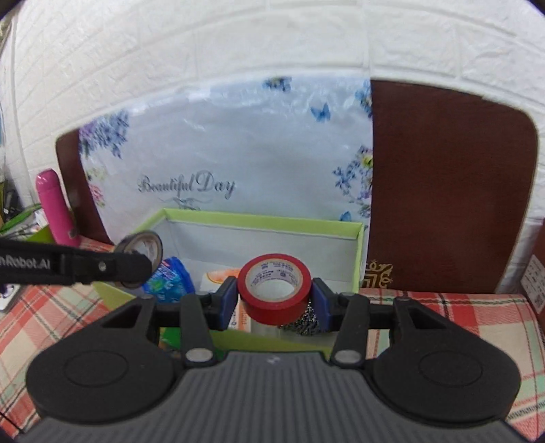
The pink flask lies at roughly 0.42m from the camera.
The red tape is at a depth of 0.15m.
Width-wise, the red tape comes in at 0.04m.
